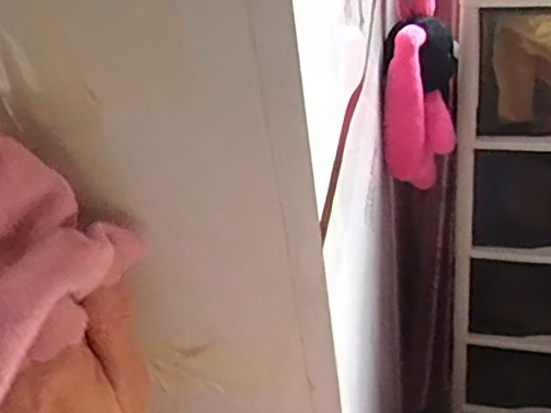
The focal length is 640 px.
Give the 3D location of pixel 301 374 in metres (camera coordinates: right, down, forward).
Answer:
(0.014, 0.084, 0.326)

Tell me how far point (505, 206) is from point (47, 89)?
0.625 meters

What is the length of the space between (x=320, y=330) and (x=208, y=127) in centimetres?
11.5

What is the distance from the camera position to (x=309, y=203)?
0.251 metres

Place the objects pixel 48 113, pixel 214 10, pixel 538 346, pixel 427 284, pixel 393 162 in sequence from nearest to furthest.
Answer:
pixel 214 10, pixel 48 113, pixel 393 162, pixel 538 346, pixel 427 284

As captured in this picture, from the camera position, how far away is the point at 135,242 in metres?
0.271

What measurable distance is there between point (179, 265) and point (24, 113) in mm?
91

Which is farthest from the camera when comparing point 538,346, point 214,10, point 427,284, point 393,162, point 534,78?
point 427,284

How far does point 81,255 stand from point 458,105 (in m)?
0.524

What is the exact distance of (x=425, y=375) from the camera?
121.2 centimetres

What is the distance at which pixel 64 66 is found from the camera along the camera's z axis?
0.771ft

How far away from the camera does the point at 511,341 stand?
86.5 centimetres

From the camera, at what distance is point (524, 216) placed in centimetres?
75.2

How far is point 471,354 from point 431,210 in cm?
22.9

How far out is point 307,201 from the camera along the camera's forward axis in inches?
9.87

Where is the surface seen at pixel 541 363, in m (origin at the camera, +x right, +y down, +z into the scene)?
(0.367, 0.214, 0.869)

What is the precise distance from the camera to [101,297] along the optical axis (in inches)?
10.08

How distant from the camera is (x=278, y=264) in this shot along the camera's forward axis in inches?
10.98

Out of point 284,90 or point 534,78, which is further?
point 534,78

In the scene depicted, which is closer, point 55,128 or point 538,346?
point 55,128

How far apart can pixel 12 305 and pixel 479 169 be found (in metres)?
0.598

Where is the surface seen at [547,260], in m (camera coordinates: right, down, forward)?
(0.329, 0.064, 0.756)

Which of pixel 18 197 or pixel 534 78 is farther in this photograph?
pixel 534 78
